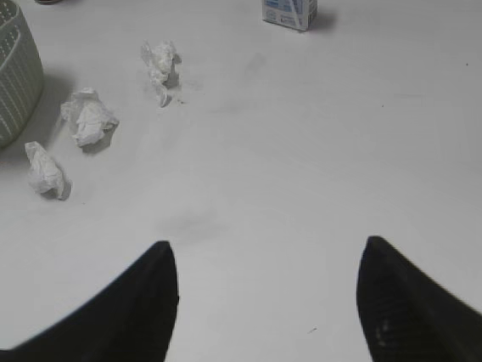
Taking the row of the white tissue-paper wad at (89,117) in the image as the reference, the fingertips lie below it.
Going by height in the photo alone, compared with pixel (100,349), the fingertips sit higher.
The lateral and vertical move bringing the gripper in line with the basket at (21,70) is 247 mm to the left and 3 mm up.
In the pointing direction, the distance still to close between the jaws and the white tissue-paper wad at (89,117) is 325 mm.
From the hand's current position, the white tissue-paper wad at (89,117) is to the left.
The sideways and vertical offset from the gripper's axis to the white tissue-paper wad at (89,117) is 178 mm to the left and 40 mm down.
